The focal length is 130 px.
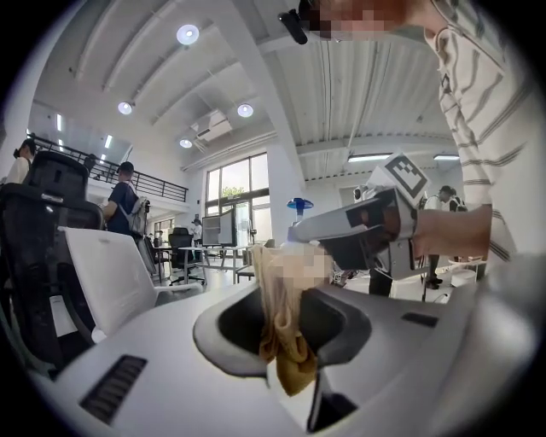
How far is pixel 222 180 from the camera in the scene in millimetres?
5615

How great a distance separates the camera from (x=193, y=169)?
5.712 metres

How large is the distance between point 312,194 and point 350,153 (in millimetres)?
1801

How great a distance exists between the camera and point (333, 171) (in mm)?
3543

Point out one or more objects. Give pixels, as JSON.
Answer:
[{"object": "blue pump", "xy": [300, 205]}]

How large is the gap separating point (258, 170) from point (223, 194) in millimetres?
1906

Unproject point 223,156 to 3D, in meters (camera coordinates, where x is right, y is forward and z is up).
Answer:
(-2.294, 5.257, 2.727)

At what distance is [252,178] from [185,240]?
358.4 cm

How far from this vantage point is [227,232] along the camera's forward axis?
5.002ft

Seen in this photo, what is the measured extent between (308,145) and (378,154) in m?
1.495

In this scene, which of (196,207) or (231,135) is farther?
(196,207)

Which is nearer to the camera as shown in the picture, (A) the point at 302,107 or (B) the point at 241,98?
(A) the point at 302,107

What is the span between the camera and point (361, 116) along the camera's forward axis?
1530 mm

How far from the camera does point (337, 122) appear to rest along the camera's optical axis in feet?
5.716

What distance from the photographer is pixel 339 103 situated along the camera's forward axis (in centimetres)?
137.6

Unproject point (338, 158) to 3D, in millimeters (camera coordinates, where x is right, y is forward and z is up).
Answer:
(1553, 2841, 1458)

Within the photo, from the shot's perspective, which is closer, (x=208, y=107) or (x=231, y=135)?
(x=208, y=107)

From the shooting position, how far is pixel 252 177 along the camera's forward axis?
513.4cm
